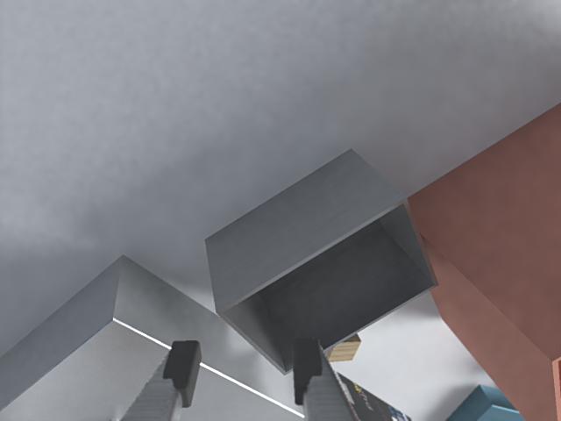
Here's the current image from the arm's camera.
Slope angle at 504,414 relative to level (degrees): 14
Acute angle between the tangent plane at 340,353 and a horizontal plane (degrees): 0
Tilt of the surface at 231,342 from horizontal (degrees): 90
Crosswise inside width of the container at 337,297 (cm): 5.6
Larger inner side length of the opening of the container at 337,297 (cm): 8.3
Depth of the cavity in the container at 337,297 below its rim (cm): 4.8
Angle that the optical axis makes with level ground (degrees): 55
